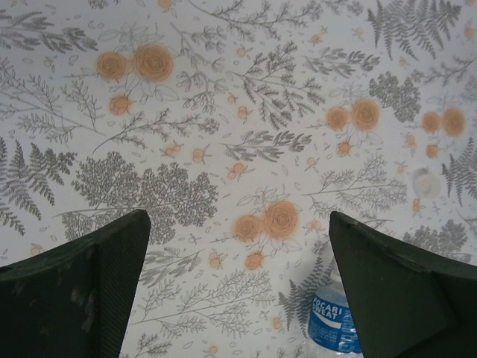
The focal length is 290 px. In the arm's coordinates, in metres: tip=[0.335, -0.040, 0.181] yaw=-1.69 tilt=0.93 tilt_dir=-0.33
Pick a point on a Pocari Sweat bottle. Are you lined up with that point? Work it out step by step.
Pocari Sweat bottle: at (333, 321)
Spot straight below the gripper: (198, 201)
Offset right in the picture ~ 0.135 m
Offset up in the picture ~ -0.124 m
Picture right, in the arm's axes = (cos(yaw), sin(yaw)) = (cos(-1.69), sin(-1.69)) = (-0.119, -0.993)
Picture up, in the arm's axes = (-sin(yaw), cos(yaw)) = (0.993, -0.119)
Move = offset right * picture right + offset up * picture up = 0.135 * (-0.119, -0.993) + (-0.124) * (0.993, -0.119) = (-0.139, -0.119) m
Target = tip + move = (0.335, -0.040) + (-0.139, -0.119) = (0.196, -0.159) m
Distance to move = sqrt((-0.139)**2 + (-0.119)**2) = 0.183 m
Lined up (within 0.02 m)? 0.183 >= 0.02, so no
